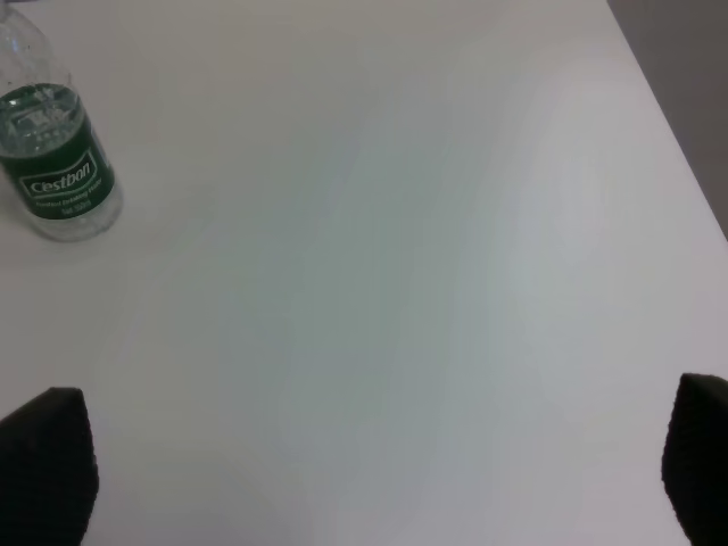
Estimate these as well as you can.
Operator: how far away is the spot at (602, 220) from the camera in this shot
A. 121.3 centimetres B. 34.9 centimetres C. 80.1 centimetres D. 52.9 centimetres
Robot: B
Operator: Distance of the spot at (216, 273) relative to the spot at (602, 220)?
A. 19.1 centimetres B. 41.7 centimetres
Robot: A
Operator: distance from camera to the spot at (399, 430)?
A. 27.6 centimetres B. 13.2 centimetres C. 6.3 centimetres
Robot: A
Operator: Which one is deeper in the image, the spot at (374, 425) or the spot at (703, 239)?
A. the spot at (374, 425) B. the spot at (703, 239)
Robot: B
